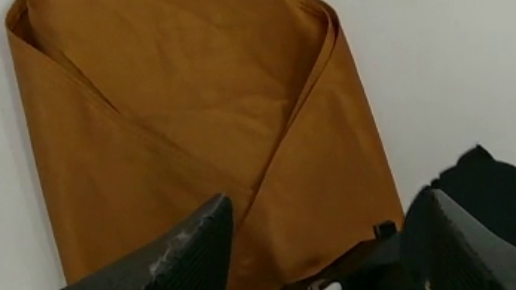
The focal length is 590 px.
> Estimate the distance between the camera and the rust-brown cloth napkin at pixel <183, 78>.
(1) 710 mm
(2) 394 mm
2
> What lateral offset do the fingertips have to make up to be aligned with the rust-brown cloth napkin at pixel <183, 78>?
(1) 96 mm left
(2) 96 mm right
1
